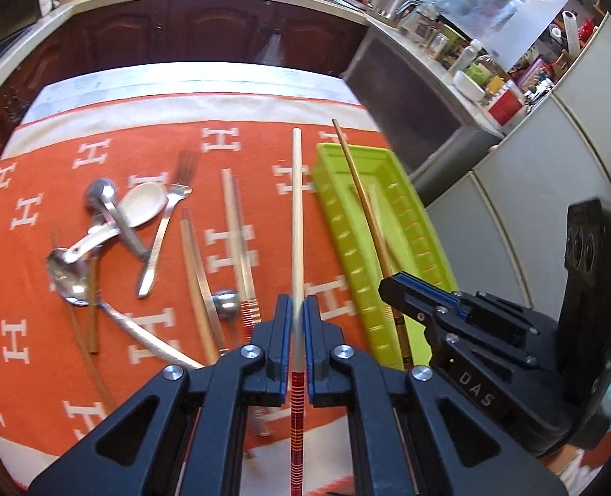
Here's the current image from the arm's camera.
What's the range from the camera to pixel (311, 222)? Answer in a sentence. The z-distance from the camera to pixel (311, 222) is 281 millimetres.
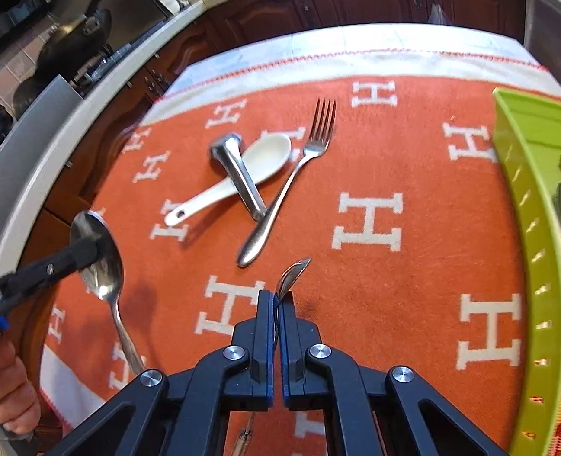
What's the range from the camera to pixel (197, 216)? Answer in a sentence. The z-distance from the camera to pixel (197, 216) is 227 millimetres.
